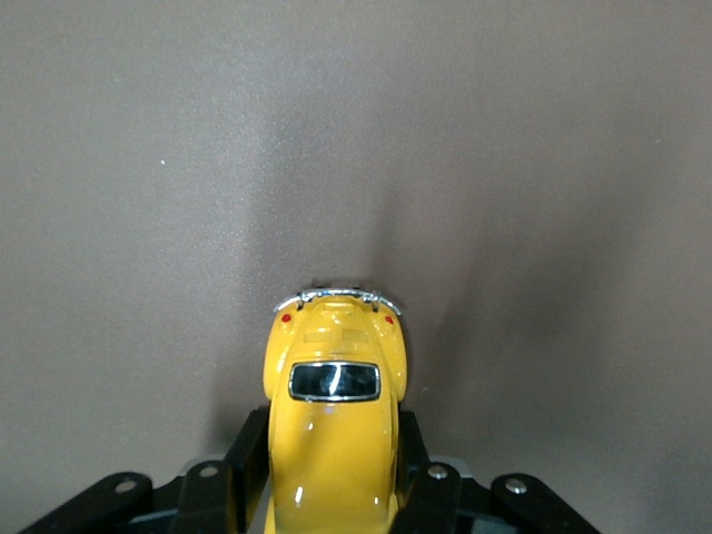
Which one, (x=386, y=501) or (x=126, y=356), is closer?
(x=386, y=501)

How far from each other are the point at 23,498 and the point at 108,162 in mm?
128

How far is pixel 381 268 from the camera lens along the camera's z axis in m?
0.147

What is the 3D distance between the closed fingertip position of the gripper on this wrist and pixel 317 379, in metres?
0.050

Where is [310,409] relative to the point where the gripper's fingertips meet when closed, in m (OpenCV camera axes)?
(-0.004, -0.022, -0.040)

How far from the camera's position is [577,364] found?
15.3cm

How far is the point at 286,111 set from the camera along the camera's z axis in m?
0.139

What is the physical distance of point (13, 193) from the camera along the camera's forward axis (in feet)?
0.465

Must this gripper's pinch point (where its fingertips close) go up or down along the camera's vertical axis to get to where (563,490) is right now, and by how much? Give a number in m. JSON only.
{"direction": "down", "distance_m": 0.020}

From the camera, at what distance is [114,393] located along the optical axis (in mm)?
153

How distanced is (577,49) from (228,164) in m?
0.118

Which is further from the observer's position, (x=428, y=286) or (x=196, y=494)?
(x=428, y=286)

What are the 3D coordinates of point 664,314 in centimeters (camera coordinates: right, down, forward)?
(10.7, 1.5, 15.0)

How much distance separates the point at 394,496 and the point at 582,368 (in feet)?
0.262

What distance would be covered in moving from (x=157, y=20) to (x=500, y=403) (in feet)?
0.562

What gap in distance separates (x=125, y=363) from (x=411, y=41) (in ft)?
0.476

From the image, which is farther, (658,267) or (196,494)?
(658,267)

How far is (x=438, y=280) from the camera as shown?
0.484ft

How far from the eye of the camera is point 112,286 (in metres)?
0.147

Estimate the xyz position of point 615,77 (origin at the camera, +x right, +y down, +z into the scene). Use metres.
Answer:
(0.083, -0.063, 0.138)

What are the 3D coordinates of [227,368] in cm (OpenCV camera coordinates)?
(-4.6, 3.4, 15.2)

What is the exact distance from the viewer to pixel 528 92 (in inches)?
5.45

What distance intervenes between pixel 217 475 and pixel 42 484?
0.306ft

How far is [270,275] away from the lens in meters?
0.147

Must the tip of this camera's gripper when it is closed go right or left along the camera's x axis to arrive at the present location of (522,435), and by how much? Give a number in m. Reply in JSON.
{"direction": "right", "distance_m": 0.070}

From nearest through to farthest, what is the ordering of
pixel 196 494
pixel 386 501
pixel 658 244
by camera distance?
pixel 196 494 < pixel 386 501 < pixel 658 244

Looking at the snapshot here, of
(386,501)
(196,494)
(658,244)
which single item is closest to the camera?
(196,494)
